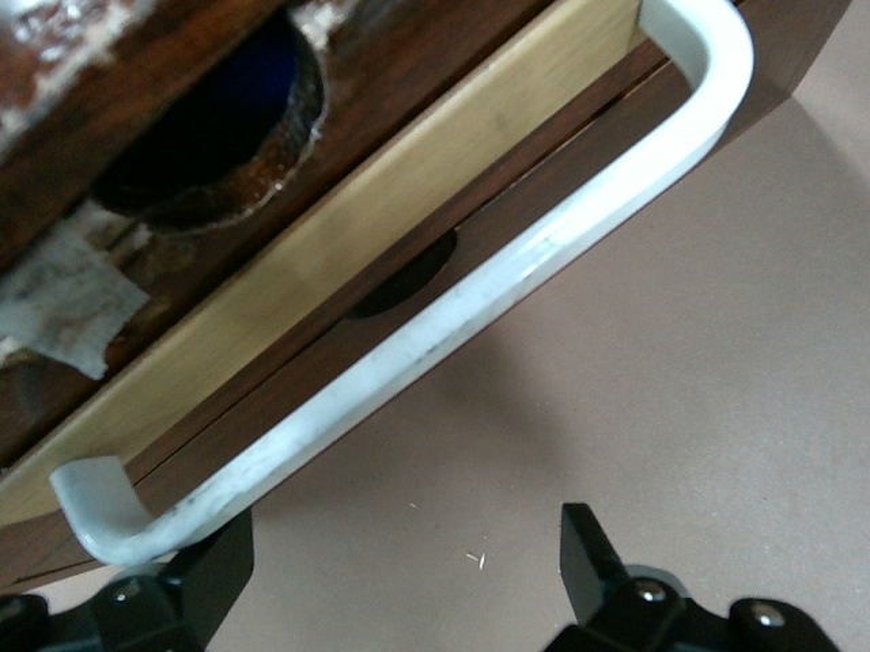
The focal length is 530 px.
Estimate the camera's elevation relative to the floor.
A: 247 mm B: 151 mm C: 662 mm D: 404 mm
A
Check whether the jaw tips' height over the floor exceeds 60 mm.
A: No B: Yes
B
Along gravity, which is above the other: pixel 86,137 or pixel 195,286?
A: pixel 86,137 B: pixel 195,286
A
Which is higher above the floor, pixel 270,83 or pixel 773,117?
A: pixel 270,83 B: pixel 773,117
A
